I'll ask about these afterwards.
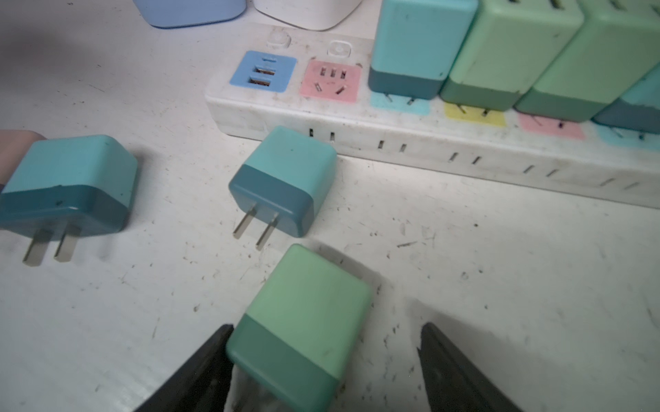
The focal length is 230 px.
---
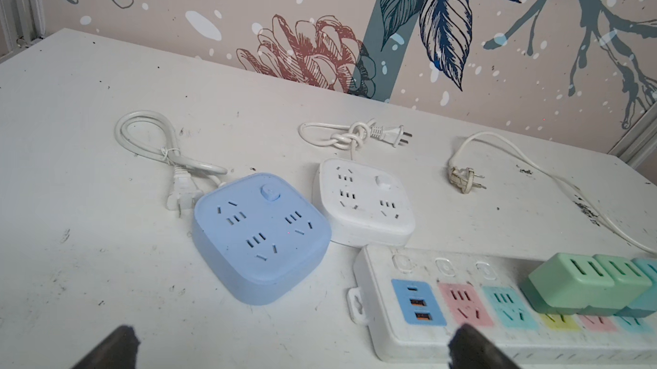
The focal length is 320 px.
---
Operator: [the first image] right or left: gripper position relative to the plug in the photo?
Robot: right
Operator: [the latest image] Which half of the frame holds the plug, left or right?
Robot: left
